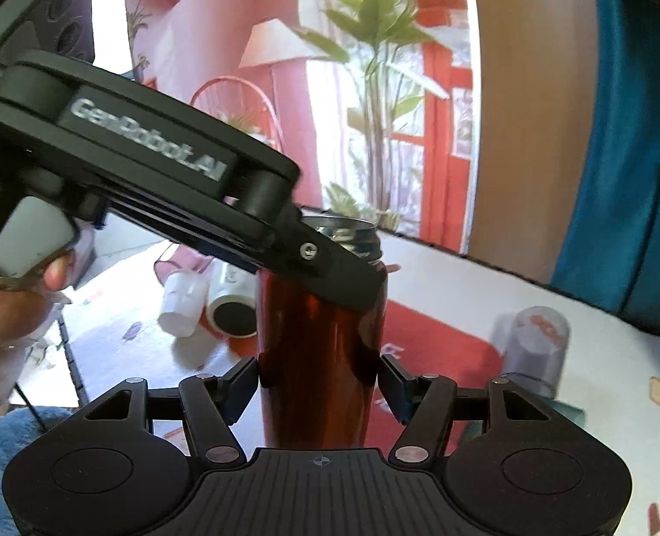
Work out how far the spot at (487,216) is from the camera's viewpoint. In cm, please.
59.5
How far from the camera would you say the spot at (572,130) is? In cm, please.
30.8
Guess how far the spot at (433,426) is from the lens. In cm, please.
6.6
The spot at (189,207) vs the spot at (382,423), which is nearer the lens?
spot at (189,207)
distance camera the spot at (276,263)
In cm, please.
10.2
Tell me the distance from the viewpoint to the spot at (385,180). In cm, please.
72.2
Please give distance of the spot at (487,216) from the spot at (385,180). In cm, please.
25.0
